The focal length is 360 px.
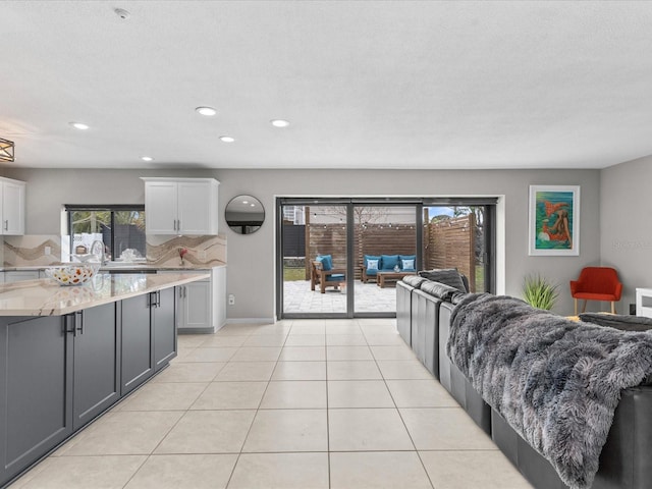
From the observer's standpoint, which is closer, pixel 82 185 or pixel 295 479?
pixel 295 479

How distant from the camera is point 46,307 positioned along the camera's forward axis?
5.49 ft

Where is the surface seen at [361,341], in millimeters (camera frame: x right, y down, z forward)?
(419, 1159, 4238)

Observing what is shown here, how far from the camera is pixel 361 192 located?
5336 millimetres

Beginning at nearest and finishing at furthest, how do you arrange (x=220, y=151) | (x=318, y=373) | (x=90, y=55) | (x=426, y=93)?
(x=90, y=55) < (x=426, y=93) < (x=318, y=373) < (x=220, y=151)

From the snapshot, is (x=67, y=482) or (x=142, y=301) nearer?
(x=67, y=482)

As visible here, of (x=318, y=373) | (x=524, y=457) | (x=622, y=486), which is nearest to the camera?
(x=622, y=486)

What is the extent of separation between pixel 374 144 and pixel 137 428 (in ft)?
11.1

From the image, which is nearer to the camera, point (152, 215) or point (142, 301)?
point (142, 301)

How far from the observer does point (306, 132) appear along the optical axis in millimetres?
3611

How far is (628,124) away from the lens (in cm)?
340

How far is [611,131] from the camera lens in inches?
142

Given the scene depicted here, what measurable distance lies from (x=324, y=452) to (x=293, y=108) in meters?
2.53

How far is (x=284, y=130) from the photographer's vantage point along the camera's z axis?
355 centimetres

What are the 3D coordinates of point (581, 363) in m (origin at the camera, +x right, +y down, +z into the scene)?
(0.91, 0.42, 1.27)

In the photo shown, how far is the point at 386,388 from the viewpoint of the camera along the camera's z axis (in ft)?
9.32

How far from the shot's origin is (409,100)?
9.25ft

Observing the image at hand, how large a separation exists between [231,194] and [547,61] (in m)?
4.15

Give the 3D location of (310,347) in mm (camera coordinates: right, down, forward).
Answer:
(-177, 1160, 3992)

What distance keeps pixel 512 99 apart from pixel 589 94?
21.6 inches

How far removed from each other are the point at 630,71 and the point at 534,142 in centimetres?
159

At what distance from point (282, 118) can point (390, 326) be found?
3.19 meters

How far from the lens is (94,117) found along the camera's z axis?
10.6 feet
